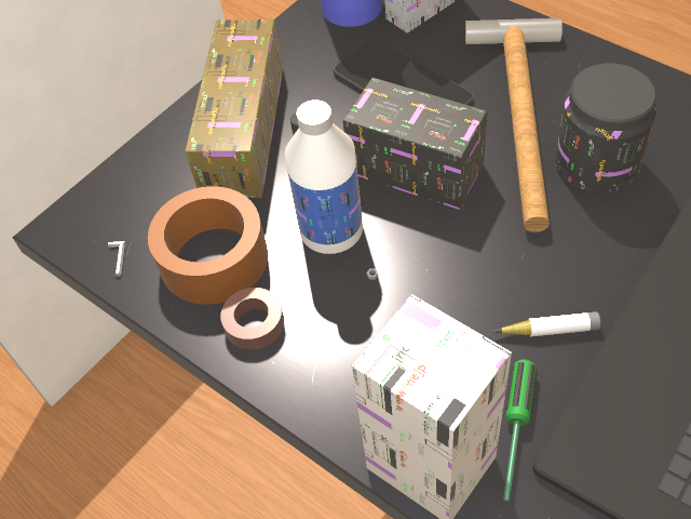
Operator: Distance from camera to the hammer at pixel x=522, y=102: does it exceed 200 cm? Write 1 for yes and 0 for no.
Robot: 0
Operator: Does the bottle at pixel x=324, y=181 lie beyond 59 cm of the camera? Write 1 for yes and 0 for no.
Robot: 1
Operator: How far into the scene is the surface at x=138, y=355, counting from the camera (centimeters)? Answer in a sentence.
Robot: Looking through the camera, the surface at x=138, y=355 is about 172.5 cm away.
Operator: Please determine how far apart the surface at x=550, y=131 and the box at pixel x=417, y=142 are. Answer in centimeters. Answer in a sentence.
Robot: The vector from the surface at x=550, y=131 to the box at pixel x=417, y=142 has a length of 18.5 cm.
